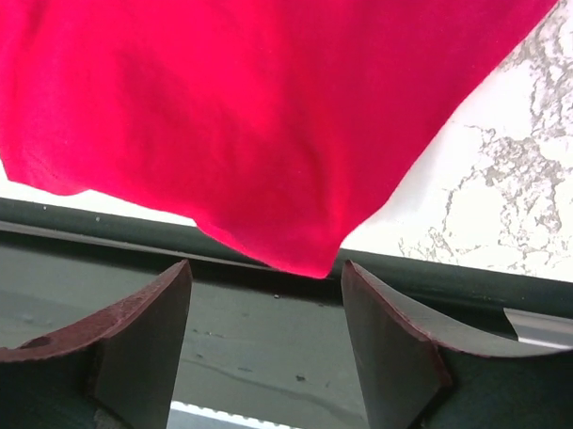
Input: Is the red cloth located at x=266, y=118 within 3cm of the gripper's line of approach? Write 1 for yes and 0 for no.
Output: 0
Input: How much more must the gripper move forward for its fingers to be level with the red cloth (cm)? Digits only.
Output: 3.7
